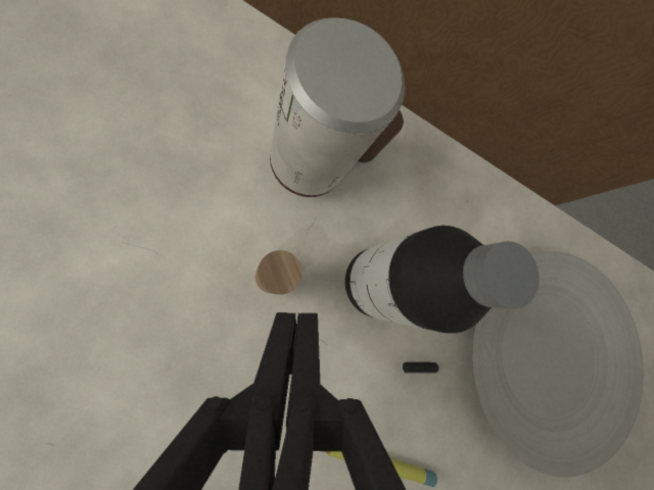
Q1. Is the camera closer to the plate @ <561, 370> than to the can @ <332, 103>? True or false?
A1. false

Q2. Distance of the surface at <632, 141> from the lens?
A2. 58.8 centimeters

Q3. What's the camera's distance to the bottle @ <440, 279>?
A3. 15.5 centimeters

